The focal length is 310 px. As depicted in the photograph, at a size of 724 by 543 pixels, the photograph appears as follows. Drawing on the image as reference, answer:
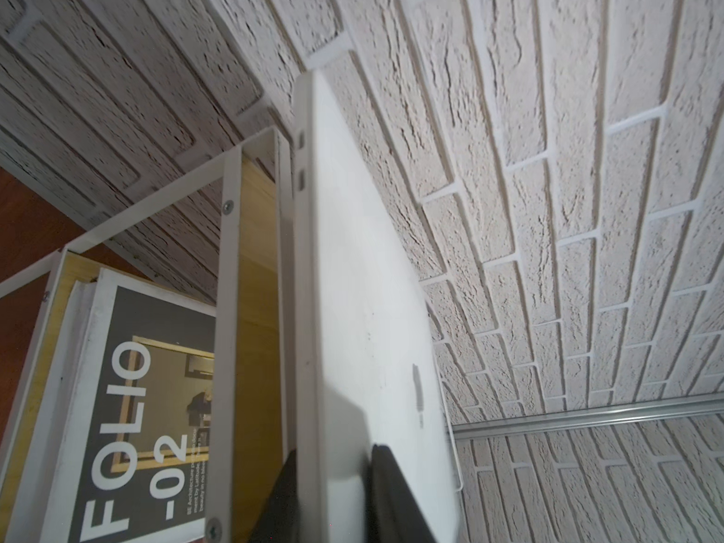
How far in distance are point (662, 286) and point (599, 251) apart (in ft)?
0.436

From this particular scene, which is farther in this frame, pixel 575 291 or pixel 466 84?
pixel 575 291

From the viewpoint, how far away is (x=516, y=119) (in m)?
0.325

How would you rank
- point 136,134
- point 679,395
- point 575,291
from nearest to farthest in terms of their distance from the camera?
point 136,134, point 575,291, point 679,395

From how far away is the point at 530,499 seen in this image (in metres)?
0.738

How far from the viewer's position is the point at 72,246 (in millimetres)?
220

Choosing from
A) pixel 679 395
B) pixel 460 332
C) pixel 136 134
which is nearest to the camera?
pixel 136 134

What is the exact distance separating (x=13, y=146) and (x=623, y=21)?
1.970 ft

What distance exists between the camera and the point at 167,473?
20.6 cm

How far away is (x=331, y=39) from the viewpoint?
11.12 inches

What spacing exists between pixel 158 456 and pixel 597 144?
47.4 centimetres

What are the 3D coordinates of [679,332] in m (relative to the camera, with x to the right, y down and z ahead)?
(0.530, 0.095, 0.556)

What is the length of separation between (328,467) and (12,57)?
0.452 m

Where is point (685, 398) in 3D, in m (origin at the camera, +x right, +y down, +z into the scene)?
(0.698, 0.258, 0.716)

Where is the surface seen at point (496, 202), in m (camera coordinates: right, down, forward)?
(0.161, -0.078, 0.392)

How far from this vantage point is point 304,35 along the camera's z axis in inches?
11.02

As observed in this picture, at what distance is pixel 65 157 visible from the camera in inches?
13.64

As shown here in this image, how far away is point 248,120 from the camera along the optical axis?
330 mm

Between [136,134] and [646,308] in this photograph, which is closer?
[136,134]

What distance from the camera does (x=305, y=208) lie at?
0.092 m

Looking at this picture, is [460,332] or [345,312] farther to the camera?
[460,332]

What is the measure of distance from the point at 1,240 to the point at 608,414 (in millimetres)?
1107

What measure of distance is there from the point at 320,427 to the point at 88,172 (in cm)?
45.9
